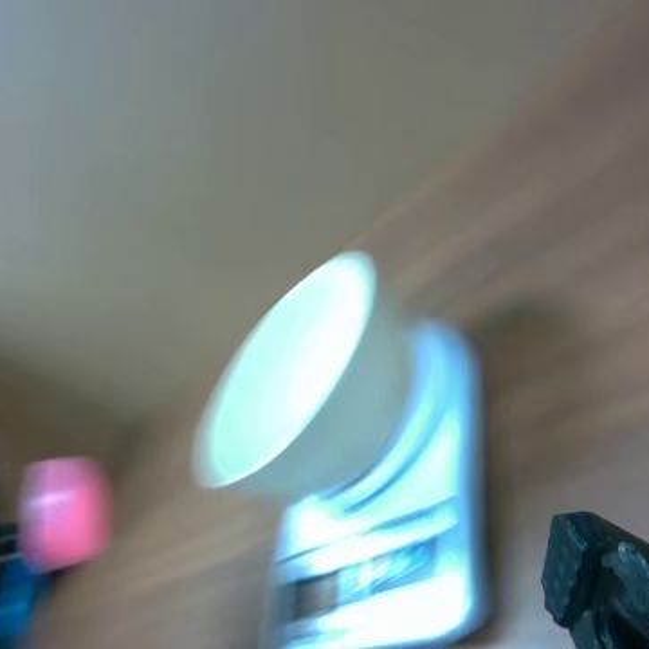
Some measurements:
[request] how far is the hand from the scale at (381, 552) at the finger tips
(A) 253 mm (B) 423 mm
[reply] A
